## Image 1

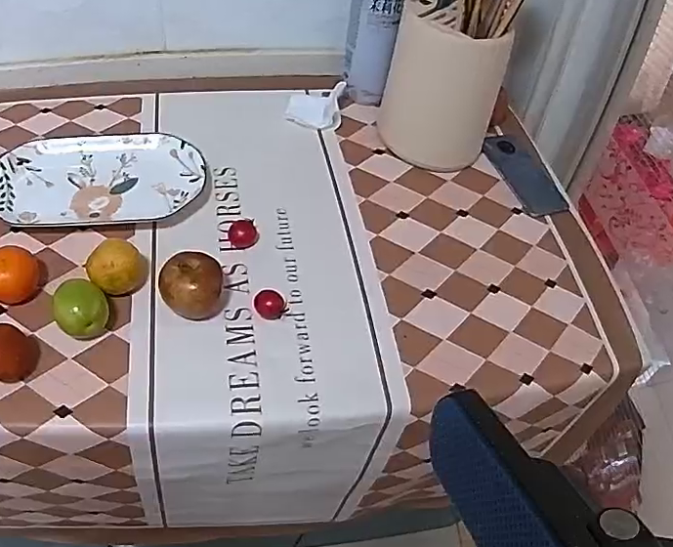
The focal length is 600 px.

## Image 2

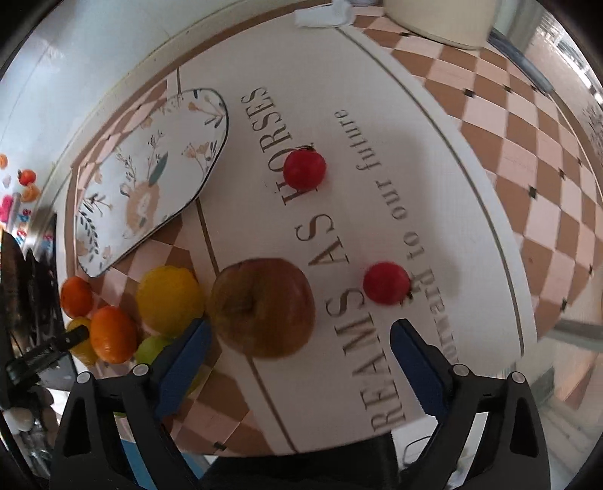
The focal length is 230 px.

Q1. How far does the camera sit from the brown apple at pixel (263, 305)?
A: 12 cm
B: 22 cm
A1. A

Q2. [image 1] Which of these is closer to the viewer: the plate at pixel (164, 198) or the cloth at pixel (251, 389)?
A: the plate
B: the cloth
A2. B

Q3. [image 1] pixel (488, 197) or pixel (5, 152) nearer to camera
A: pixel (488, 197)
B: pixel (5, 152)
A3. B

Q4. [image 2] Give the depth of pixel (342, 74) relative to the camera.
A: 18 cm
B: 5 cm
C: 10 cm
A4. A

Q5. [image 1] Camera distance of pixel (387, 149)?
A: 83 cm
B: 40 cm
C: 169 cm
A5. A

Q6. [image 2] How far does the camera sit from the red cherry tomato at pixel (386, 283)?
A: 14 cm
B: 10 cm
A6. A

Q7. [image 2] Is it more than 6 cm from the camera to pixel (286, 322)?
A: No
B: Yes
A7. B

